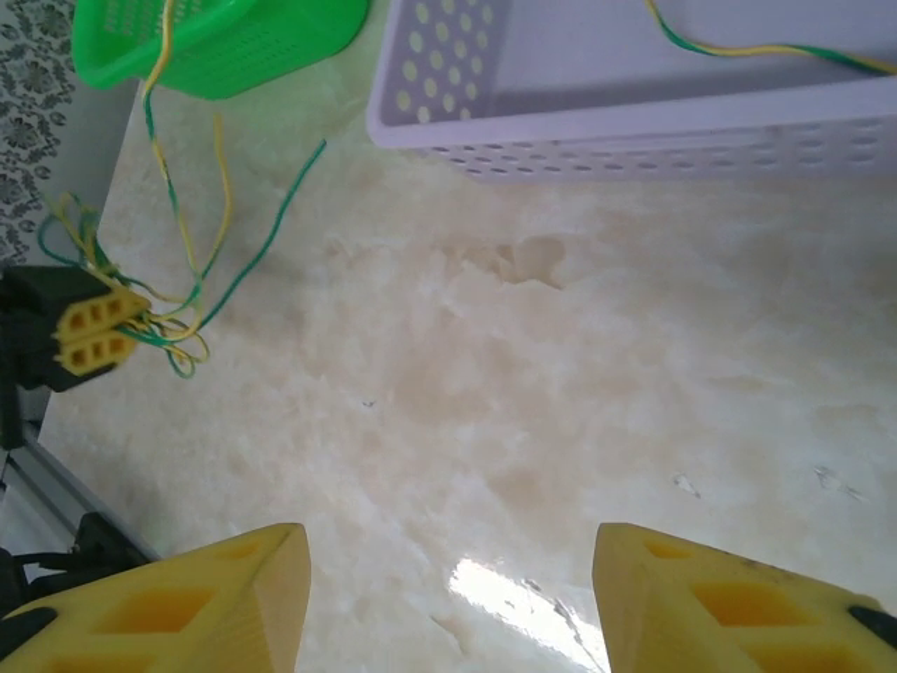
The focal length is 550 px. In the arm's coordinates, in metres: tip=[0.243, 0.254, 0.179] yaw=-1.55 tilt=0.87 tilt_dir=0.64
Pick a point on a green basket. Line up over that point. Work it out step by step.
Green basket: pixel (231, 45)
Going straight down, the gripper lands at: (681, 499)
Error right in the picture ≈ -0.239 m
Error up in the picture ≈ 0.288 m
Picture right, in the arm's axes = (cos(yaw), sin(yaw)) = (cos(-1.55), sin(-1.55)) = (0.021, -1.000)
Picture up, in the arm's axes = (-sin(yaw), cos(yaw)) = (1.000, 0.021)
Move = error right × picture right + error up × picture up = -0.239 × (0.021, -1.000) + 0.288 × (1.000, 0.021) = (0.283, 0.245) m
New position = tip + move = (0.243, 0.254) + (0.283, 0.245) = (0.526, 0.499) m
Length of the move = √(0.283² + 0.245²) = 0.374 m
Lined up before moving (within 0.02 m)? 0.374 ≥ 0.02, so no
